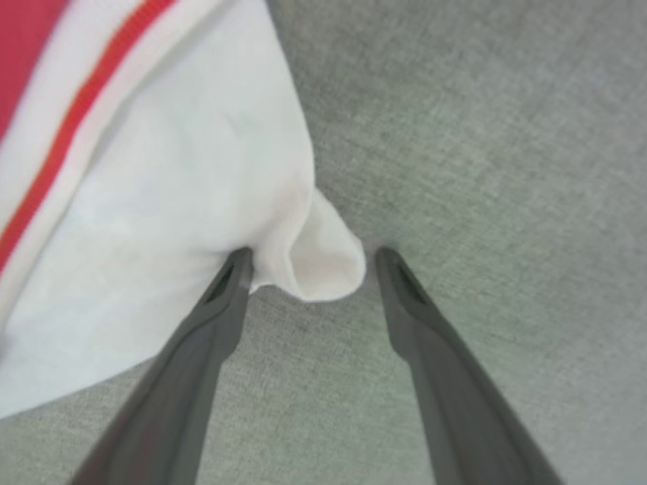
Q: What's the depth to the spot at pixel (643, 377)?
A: roughly 13.2 cm
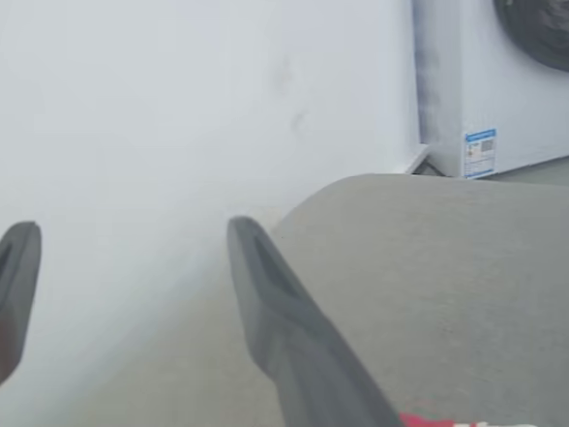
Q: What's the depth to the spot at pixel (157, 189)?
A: roughly 60.7 cm
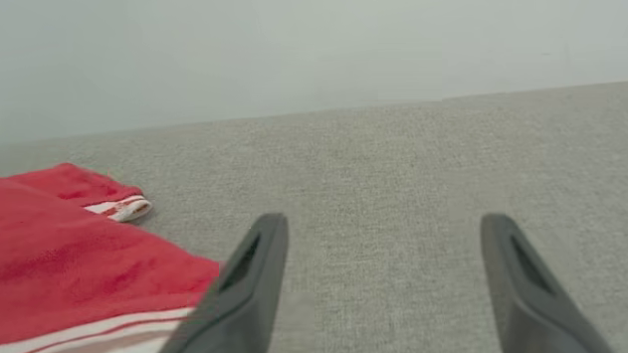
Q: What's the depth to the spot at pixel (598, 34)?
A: roughly 49.3 cm
